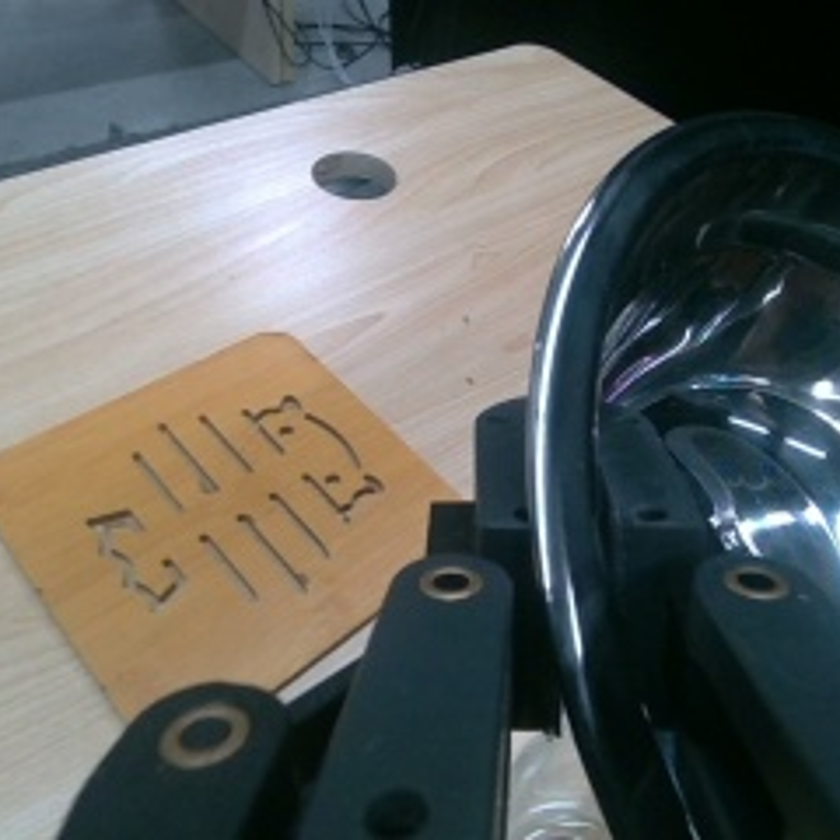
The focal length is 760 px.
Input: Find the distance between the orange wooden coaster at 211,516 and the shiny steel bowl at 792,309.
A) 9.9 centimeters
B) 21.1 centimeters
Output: B
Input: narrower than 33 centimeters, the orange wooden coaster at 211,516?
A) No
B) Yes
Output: B
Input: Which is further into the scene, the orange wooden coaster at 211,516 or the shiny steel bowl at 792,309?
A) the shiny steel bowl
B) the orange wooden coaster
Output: B
